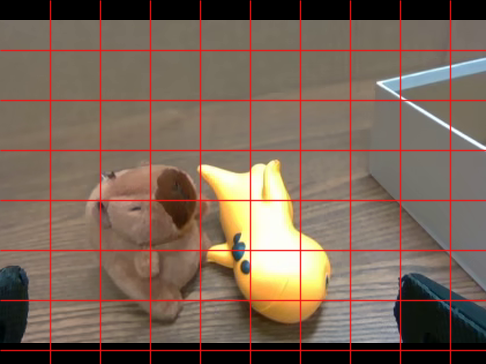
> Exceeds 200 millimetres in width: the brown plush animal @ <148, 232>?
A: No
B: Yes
A
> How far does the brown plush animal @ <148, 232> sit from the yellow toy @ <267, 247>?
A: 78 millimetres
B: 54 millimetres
A
